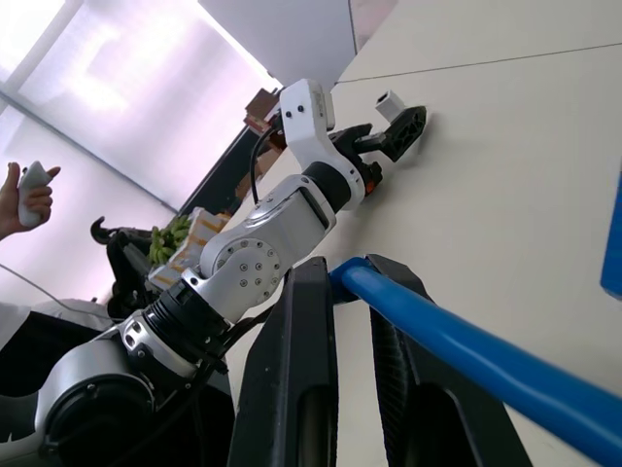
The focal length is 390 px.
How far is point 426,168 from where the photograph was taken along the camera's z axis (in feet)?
1.079

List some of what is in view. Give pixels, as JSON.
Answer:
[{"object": "cable", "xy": [458, 357]}]

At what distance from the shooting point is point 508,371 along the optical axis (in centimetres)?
5.1

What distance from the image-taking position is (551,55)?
0.286 m

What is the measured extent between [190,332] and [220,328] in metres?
0.021

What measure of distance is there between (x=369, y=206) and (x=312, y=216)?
8.1 centimetres

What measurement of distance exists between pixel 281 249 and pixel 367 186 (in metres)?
0.115

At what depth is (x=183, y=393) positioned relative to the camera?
298 millimetres

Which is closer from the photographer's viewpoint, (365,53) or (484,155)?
(484,155)

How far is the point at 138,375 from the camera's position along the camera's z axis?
0.266 meters

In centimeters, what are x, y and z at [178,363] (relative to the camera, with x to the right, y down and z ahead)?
(-9.2, 9.4, 27.5)

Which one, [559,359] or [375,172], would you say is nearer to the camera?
[559,359]

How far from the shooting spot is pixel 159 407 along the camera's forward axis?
0.917ft

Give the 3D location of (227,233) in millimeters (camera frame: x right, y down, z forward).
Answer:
(-58, 0, 287)

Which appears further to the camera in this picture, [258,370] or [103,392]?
[103,392]

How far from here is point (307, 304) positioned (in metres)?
0.071

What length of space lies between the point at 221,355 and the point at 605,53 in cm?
34.4

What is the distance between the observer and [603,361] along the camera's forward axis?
0.166m
